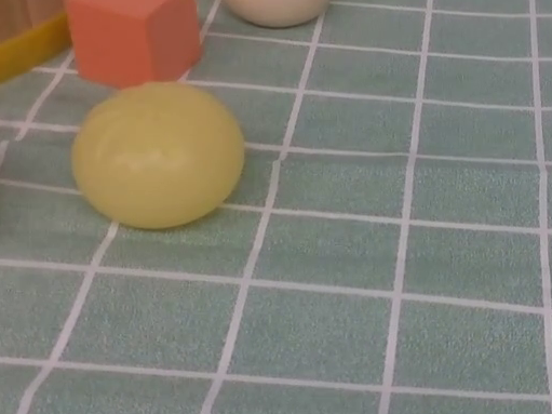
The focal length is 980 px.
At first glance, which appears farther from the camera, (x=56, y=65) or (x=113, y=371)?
(x=56, y=65)

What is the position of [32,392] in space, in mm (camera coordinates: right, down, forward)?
(-68, 52, 282)

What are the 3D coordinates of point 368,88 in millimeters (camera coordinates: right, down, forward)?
(38, -48, 398)

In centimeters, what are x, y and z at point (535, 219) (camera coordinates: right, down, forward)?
(8.9, 0.4, 33.0)

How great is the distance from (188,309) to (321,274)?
4.3cm

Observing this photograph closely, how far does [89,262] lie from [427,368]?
0.12 m

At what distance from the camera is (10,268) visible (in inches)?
12.68

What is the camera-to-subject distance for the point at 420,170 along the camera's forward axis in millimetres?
354

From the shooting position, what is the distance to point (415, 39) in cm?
42.5

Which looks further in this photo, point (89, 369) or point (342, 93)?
point (342, 93)

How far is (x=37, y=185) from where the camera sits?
1.165 ft

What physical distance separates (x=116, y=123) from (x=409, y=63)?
5.77 inches

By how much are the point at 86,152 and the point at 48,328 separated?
5.7 cm

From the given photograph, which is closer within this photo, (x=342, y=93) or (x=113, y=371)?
(x=113, y=371)

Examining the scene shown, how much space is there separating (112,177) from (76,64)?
0.382 ft

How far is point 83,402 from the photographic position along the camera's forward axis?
0.912 ft

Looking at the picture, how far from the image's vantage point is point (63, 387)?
0.927 feet

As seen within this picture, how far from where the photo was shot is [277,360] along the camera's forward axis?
0.29 meters

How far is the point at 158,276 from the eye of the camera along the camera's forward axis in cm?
31.6

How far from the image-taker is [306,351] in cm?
28.8

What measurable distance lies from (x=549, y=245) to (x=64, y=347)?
15.8 centimetres
